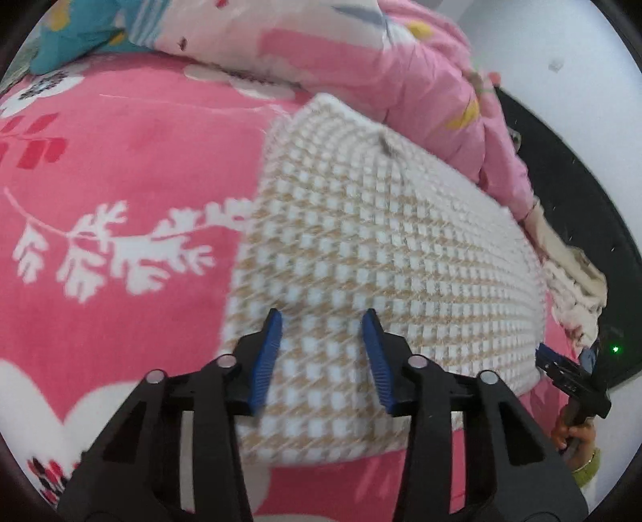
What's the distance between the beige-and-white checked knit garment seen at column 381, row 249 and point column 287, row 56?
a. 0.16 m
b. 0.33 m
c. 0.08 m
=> b
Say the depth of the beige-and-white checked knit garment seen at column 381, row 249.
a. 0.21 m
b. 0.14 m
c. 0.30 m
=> b
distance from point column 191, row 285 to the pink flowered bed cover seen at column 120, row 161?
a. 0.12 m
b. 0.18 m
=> a
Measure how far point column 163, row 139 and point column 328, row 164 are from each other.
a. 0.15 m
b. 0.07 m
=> a
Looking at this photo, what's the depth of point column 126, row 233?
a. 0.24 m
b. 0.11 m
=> b
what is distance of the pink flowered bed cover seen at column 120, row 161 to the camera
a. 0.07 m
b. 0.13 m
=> b
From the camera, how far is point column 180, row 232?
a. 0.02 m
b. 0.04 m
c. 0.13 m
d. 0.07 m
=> c
